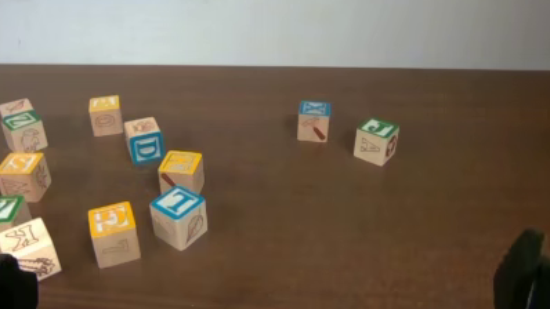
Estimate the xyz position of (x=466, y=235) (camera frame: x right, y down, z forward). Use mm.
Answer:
(146, 61, 361)

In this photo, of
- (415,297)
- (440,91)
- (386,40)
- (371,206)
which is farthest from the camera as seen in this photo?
(386,40)

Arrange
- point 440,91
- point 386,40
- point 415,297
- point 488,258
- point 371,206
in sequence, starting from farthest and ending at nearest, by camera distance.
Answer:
point 386,40 > point 440,91 > point 371,206 > point 488,258 > point 415,297

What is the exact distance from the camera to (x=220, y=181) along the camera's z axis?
16.06 inches

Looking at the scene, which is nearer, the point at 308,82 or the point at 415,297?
the point at 415,297

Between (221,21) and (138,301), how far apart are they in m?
0.407

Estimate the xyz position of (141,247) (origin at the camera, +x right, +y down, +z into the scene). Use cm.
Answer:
(-10.1, 7.0, 33.7)

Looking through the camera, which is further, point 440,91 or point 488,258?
point 440,91

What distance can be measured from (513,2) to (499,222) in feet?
1.157

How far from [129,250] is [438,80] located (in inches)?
18.08

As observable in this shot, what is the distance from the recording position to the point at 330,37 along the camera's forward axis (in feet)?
2.001

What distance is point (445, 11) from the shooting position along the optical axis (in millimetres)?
592

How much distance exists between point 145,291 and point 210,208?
0.093 meters

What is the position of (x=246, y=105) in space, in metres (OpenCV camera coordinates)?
(-0.035, -0.059, 0.535)

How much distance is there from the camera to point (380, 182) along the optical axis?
414 millimetres

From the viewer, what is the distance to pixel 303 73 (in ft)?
2.012

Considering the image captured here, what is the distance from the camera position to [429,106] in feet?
1.776

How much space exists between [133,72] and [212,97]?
5.50 inches

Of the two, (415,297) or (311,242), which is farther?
(311,242)

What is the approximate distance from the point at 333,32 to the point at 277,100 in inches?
5.48

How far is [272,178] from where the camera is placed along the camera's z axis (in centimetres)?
41.4

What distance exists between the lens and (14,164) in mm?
366

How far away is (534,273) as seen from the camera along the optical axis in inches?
3.43
